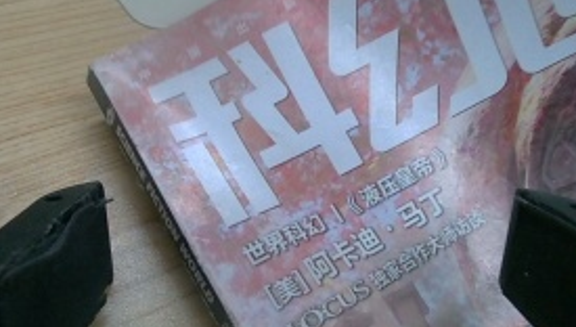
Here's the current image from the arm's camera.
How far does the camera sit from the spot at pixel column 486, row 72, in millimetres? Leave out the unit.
113

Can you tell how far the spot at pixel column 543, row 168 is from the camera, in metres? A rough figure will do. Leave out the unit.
0.11

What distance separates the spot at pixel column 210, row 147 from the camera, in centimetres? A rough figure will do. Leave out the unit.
10

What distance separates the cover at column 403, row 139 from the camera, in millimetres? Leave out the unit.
107

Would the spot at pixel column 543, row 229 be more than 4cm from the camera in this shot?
yes

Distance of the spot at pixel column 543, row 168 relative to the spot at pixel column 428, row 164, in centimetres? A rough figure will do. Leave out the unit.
3

